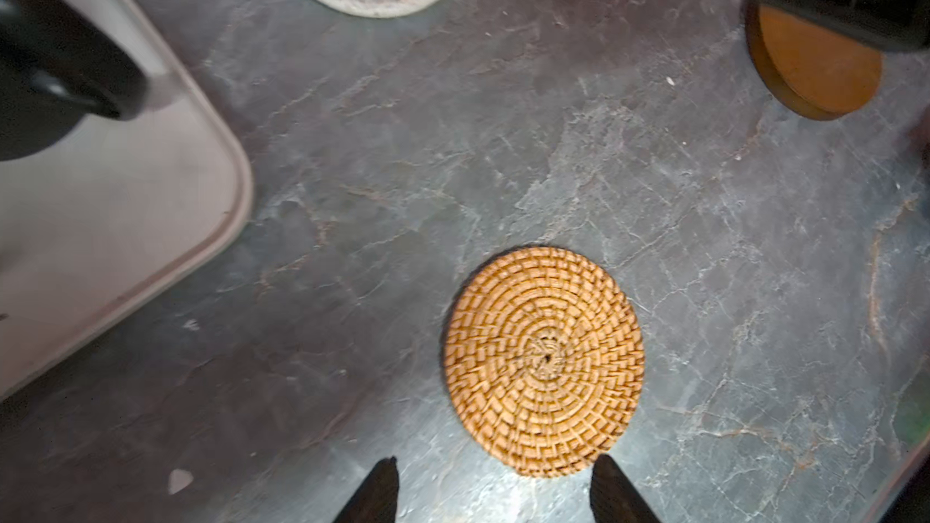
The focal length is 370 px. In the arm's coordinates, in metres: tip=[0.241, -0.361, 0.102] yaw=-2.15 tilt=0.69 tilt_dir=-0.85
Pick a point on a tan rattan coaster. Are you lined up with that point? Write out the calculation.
Tan rattan coaster: pixel (543, 360)
Where the gripper would land if lowered vertically: (451, 415)
Gap right in the picture ≈ 0.047 m
Gap up in the picture ≈ 0.023 m
Picture right, in the arm's axes = (cos(yaw), sin(yaw)) = (cos(-2.15), sin(-2.15)) = (-0.547, -0.837)
Picture up, in the arm's axes = (-sin(yaw), cos(yaw)) = (0.837, -0.547)
Move = gap right * picture right + gap up * picture up = 0.047 * (-0.547, -0.837) + 0.023 * (0.837, -0.547) = (-0.006, -0.052) m
New position = tip + move = (0.241, -0.361) + (-0.006, -0.052) = (0.235, -0.413) m
Length of the move = sqrt((-0.006)^2 + (-0.052)^2) = 0.052 m
Lined up (within 0.02 m)? 0.052 >= 0.02, so no
